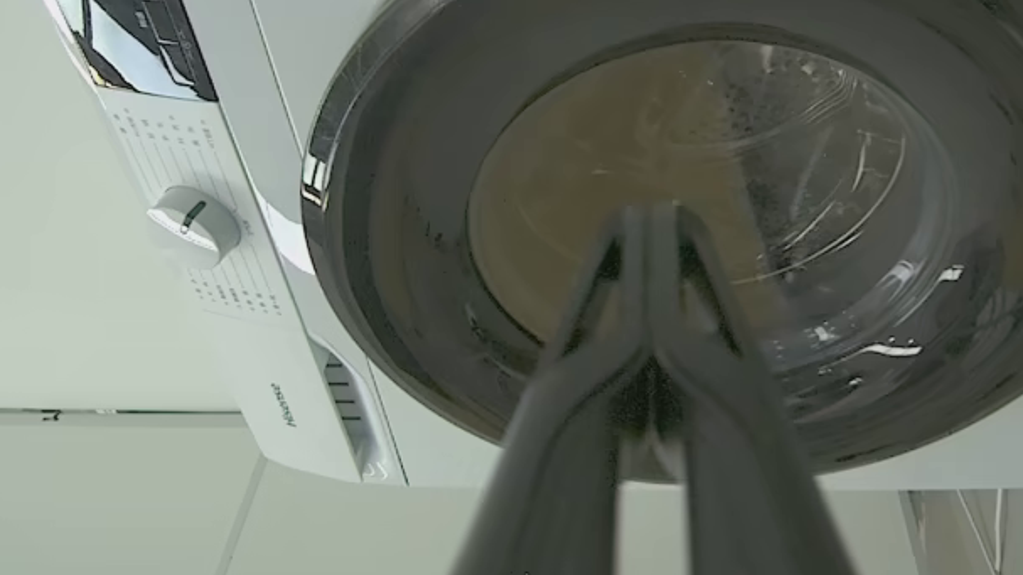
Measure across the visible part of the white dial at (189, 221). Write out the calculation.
Physical size: about 5.2 cm
Opposite edges: (163, 195), (223, 255)
Size in pixels = sqrt((223 - 163)^2 + (255 - 195)^2) = 85 px
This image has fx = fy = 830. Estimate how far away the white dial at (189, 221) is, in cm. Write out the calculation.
Depth = focal length * physical size / size in pixels = 830 * 5.2 / 85 = 50.8 cm
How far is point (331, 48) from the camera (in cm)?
44.9
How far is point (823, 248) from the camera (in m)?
0.588
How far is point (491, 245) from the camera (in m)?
0.533
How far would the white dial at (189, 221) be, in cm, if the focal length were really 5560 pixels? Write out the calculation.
Depth = focal length * physical size / size in pixels = 5560 * 5.2 / 85 = 340.1 cm
